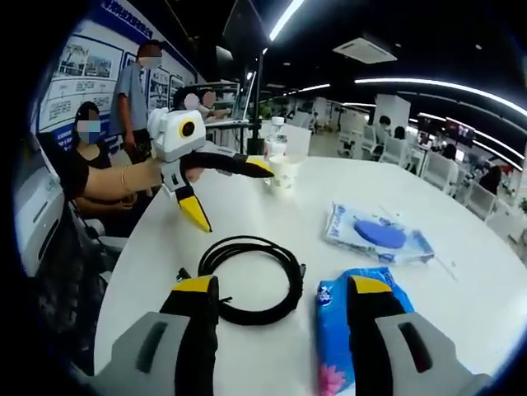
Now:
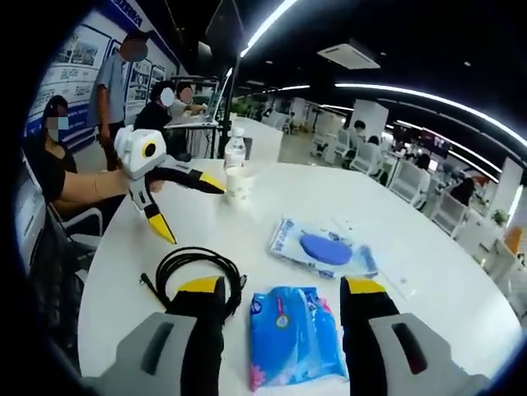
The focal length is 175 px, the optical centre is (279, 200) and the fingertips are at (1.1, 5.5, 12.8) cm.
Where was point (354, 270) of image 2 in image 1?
[411, 253]
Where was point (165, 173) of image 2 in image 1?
[204, 159]
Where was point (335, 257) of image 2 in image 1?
[391, 241]
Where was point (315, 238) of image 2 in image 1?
[368, 223]
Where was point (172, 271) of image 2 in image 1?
[218, 263]
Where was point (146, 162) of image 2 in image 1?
[184, 143]
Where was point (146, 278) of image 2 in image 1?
[186, 273]
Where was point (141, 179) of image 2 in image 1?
[176, 162]
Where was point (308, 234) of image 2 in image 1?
[360, 220]
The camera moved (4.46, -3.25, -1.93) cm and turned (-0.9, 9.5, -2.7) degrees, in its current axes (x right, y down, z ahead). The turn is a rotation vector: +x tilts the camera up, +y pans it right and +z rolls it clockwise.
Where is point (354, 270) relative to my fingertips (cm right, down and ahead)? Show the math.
In image 1: (411, 253)
Lens distortion: too large to triangulate
Depth by eye ≈ 27.9 cm
Right of the camera ≈ 13.5 cm
Down from the camera ≈ 12.7 cm
From the fingertips = (right, down, depth) − fingertips = (13.5, 12.7, 27.9) − (1.1, 5.5, 12.8) = (12.4, 7.2, 15.1) cm
Between the fingers? no
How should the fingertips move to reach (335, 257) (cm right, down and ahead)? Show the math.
In image 1: (391, 241)
Lens distortion: too large to triangulate
Depth by eye ≈ 30.7 cm
Right of the camera ≈ 10.6 cm
Down from the camera ≈ 10.8 cm
From the fingertips = (right, down, depth) − fingertips = (10.6, 10.8, 30.7) − (1.1, 5.5, 12.8) = (9.5, 5.3, 17.9) cm
Between the fingers? no
